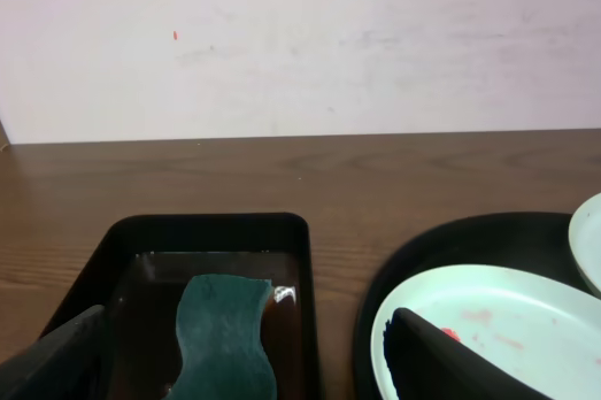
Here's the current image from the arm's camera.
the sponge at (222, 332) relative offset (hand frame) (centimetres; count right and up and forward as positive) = (-2, -13, +12)
